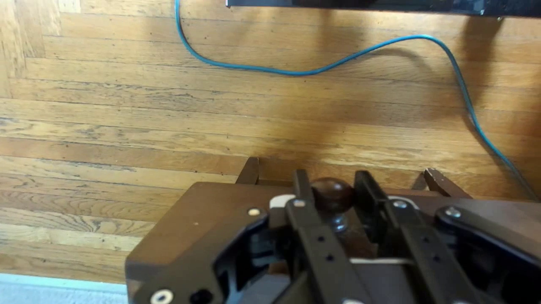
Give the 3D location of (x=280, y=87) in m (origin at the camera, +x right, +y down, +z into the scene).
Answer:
(0.019, -0.156, 0.734)

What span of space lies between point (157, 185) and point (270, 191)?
0.707 metres

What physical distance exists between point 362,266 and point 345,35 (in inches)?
26.60

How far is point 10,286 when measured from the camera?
0.965 meters

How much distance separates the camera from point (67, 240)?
0.913 meters

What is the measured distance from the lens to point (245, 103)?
0.752 m

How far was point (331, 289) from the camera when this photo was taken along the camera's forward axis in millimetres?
73

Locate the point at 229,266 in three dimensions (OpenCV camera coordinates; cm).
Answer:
(-1.4, 3.6, 9.9)

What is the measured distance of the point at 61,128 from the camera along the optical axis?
2.674 feet

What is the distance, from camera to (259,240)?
0.381 ft

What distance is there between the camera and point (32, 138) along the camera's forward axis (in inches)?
32.69

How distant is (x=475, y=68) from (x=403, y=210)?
0.719 m

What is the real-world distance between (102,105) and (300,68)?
0.506m

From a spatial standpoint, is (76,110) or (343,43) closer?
(343,43)

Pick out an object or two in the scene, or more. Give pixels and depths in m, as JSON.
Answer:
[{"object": "round knob", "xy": [333, 196], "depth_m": 0.166}]

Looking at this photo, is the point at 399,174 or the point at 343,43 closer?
the point at 343,43

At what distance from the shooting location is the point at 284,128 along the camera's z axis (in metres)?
0.761

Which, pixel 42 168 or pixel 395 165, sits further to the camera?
pixel 42 168
